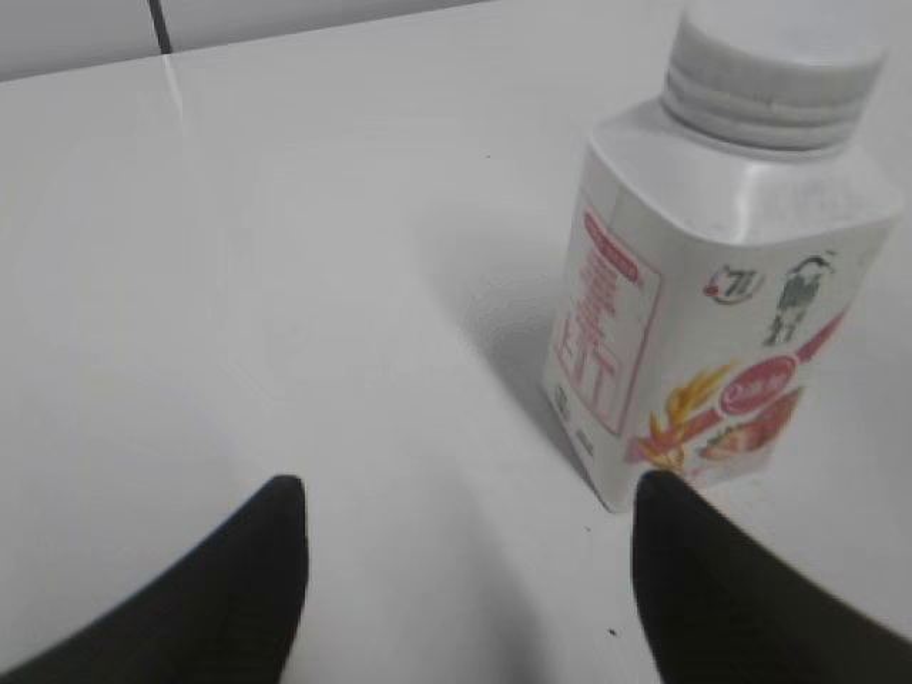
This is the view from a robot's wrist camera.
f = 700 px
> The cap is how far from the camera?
About 113 mm.
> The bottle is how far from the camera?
About 118 mm.
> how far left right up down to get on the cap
Right 50 mm, up 69 mm.
